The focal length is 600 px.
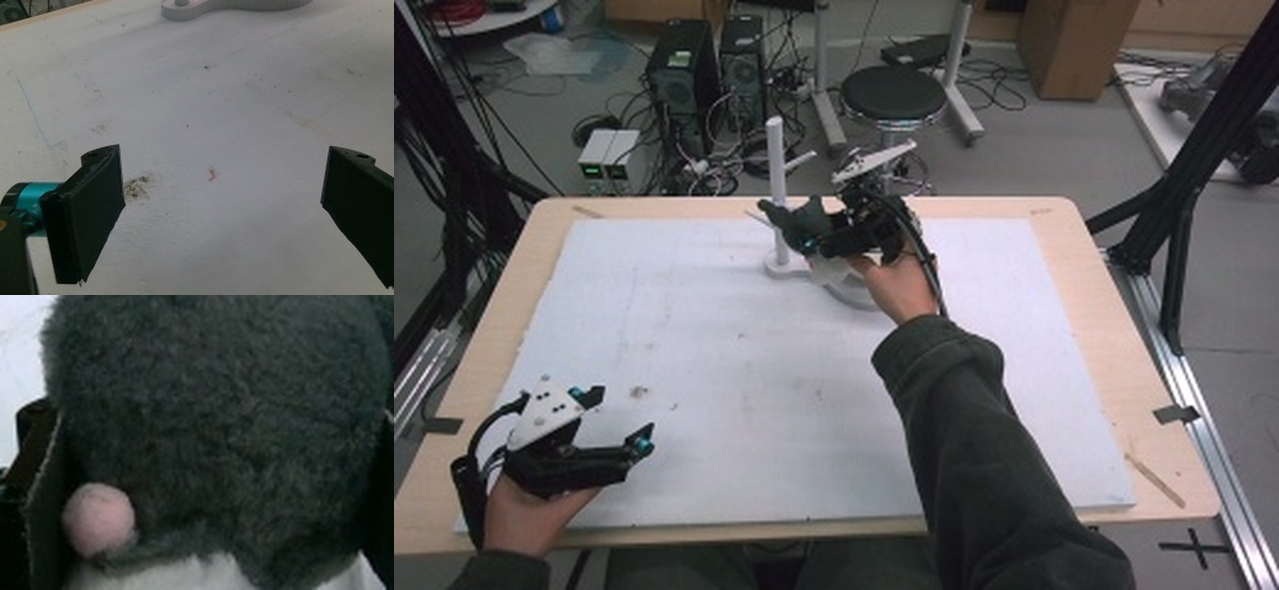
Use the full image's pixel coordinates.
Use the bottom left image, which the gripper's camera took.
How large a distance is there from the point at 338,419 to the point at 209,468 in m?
0.017

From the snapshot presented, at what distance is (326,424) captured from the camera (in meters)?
0.074

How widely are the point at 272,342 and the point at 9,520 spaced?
3.8 centimetres

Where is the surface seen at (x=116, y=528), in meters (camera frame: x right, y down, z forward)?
(-0.010, 0.011, 0.076)

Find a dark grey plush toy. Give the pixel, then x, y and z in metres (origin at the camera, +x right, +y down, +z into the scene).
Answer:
[217,375], at (0.002, -0.008, 0.070)

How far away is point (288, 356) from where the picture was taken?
7.2 cm

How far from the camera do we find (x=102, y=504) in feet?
0.252

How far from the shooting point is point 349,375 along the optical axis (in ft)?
0.248

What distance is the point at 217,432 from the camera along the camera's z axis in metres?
0.070

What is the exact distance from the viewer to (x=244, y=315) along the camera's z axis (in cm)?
7.2

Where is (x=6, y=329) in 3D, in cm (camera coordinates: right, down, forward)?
(-11.3, -6.7, 34.3)

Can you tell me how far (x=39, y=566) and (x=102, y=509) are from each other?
0.035 ft

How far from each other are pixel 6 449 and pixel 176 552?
0.246 meters

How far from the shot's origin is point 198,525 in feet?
0.238

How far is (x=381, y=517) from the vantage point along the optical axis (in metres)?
0.088
